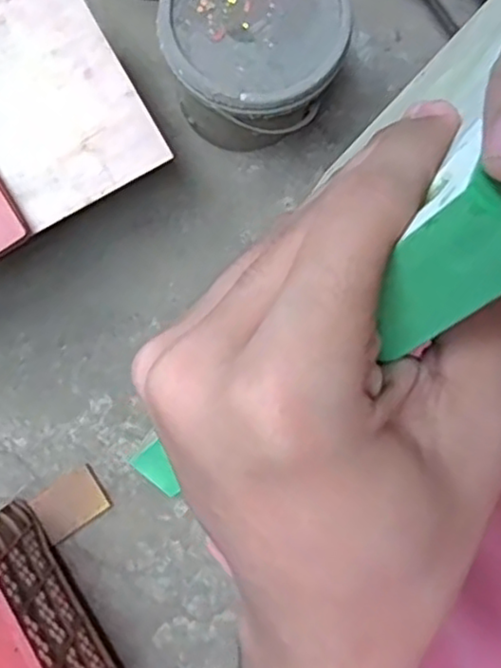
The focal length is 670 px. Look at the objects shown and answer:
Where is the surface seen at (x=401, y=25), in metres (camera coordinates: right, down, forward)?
(0.336, -0.685, 1.419)

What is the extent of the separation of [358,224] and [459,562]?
71 mm

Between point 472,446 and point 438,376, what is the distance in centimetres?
1.5

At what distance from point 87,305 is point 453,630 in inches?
46.35

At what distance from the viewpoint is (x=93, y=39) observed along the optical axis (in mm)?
1057

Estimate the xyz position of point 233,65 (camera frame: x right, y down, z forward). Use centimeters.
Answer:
(-2.6, -42.9, 101.5)

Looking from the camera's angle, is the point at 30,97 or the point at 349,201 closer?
the point at 349,201

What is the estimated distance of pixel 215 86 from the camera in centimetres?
100.6

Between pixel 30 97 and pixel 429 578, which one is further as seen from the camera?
pixel 30 97

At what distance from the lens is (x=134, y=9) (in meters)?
1.36

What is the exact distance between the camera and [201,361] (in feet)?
0.44

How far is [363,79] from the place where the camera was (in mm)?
1425

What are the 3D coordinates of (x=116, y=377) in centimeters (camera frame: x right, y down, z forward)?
(-27.1, 7.7, 136.3)

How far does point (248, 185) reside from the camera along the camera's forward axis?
4.603ft

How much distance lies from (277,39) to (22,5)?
1.466 feet

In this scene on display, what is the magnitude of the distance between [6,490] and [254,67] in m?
0.93

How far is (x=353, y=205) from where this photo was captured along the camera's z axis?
0.13 metres

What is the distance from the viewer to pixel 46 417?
1.37 m

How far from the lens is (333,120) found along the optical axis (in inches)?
55.67

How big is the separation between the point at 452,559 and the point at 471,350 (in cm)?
4.2
